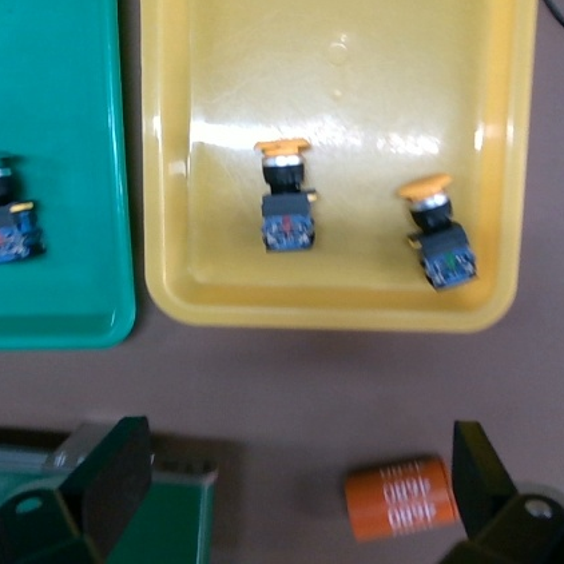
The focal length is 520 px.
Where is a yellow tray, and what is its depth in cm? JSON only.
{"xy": [373, 42], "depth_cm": 37.3}
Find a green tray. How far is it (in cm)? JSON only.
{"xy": [14, 56], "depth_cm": 37.3}
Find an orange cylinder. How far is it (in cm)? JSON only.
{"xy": [400, 497], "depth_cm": 38.2}
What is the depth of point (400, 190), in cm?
37.0
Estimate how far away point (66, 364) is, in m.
0.402
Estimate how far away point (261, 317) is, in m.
0.376
